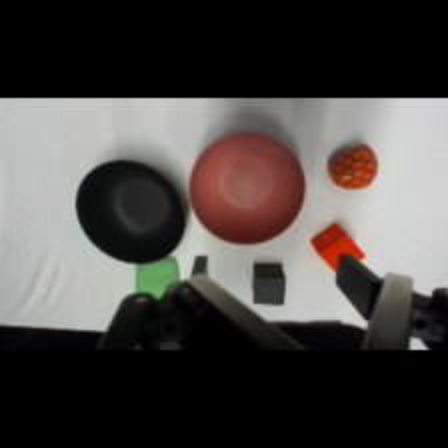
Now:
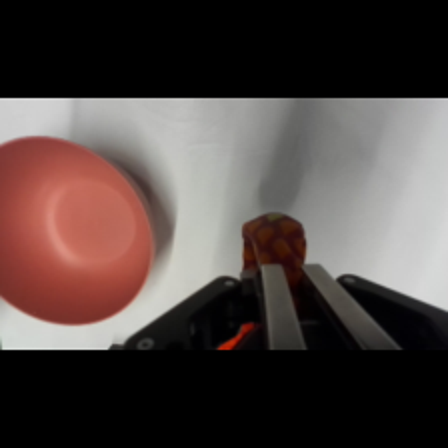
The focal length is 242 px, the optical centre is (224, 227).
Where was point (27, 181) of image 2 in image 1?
[211, 160]
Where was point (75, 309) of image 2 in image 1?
[245, 235]
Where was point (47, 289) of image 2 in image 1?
[224, 226]
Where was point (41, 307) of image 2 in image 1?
[227, 235]
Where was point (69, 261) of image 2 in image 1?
[228, 209]
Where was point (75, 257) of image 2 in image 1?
[231, 206]
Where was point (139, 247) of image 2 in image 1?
[275, 194]
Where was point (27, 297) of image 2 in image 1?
[218, 230]
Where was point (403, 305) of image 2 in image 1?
on the gripper
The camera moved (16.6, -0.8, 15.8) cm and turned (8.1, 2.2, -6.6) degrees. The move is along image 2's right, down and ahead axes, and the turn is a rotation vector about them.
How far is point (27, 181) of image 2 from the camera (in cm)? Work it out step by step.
In image 1: (211, 160)
Lens distortion: small
With the camera's turn undone = (211, 160) rotated by (-8.1, -2.2, 6.6) degrees = (208, 194)
Disparity in x = 208 - 27 = 181 px
Pixels from centre = 208 - 224 = -16 px
Depth = (focal length · move right - pixels from centre · move ahead) / disparity = (242 · 16.6 - (-16) · 15.8) / 181 = (4017.2 - (-252.8)) / 181 = 4270 / 181 = 23.6 cm
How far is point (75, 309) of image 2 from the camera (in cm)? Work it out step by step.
In image 1: (245, 235)
Lens distortion: small
With the camera's turn undone = (245, 235) rotated by (-8.1, -2.2, 6.6) degrees = (233, 271)
Disparity in x = 233 - 75 = 158 px
Pixels from centre = 233 - 224 = 9 px
Depth = (focal length · move right - pixels from centre · move ahead) / disparity = (242 · 16.6 - 9 · 15.8) / 158 = (4017.2 - 142.2) / 158 = 3875 / 158 = 24.5 cm
